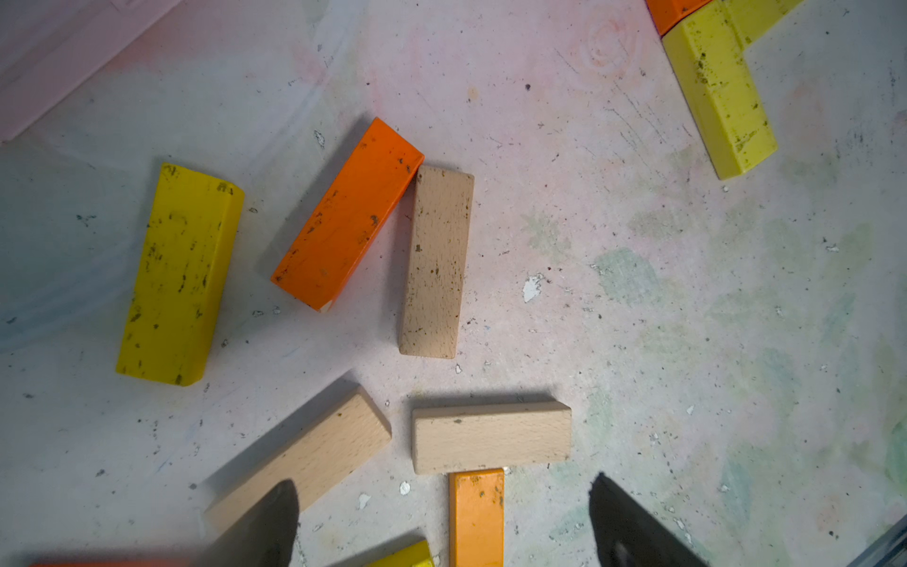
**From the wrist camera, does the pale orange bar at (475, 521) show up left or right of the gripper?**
right

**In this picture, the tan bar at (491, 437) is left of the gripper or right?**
right

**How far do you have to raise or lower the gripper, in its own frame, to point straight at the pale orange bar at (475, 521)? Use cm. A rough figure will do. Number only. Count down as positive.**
9

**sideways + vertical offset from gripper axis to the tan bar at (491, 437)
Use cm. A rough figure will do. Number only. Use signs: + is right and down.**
[3, 5]

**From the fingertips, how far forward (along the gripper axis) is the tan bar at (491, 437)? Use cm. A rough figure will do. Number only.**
6

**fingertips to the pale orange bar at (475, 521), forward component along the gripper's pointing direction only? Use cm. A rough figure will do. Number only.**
4

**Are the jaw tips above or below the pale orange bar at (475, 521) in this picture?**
above

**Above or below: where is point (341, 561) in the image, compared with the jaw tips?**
below

